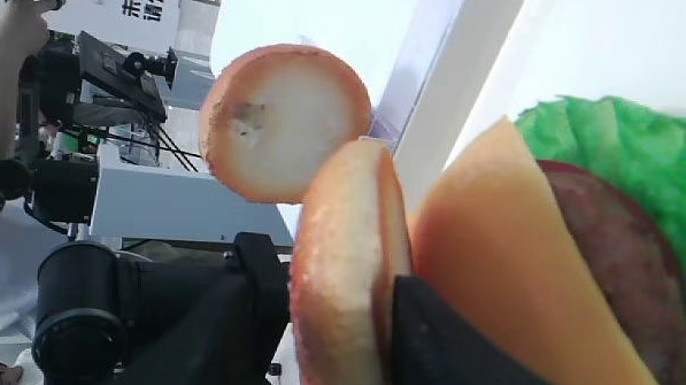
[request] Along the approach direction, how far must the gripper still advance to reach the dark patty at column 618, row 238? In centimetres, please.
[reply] The dark patty at column 618, row 238: 2.2 cm.
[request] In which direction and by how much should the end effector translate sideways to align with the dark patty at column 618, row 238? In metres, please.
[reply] My estimate is 0.075 m to the right.
